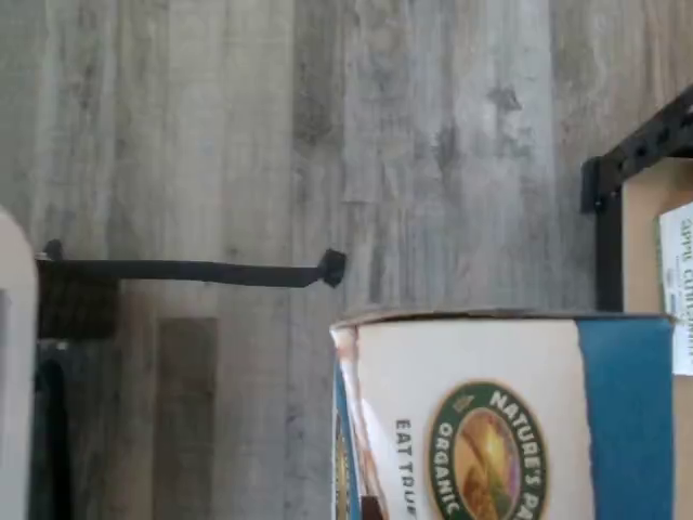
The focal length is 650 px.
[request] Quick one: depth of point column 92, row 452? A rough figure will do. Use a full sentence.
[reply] The distance between the lens and point column 92, row 452 is 598 millimetres.
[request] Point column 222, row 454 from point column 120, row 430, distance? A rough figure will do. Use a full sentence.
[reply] A string stretched from point column 222, row 454 to point column 120, row 430 would measure 96 millimetres.
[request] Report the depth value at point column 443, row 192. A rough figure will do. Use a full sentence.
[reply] The scene depth at point column 443, row 192 is 612 millimetres.
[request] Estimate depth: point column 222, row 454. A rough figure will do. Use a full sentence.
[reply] Point column 222, row 454 lies at roughly 591 millimetres from the camera.
